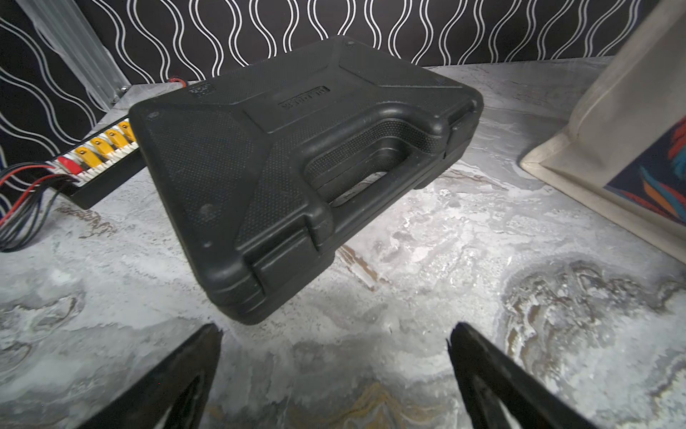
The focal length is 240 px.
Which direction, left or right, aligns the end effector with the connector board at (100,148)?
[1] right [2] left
2
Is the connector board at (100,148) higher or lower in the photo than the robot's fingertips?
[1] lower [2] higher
2
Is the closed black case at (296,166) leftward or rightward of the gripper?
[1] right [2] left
2
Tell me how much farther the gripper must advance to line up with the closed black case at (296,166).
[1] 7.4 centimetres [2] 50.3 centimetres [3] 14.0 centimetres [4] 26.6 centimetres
1
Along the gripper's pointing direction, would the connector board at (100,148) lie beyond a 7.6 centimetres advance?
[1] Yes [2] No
1
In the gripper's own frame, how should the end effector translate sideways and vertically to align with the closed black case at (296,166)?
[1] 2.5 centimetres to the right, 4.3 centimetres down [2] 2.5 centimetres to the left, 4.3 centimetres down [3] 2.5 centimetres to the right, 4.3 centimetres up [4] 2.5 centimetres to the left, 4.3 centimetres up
4
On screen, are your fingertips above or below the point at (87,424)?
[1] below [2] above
2
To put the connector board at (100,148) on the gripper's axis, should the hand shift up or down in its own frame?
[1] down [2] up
2
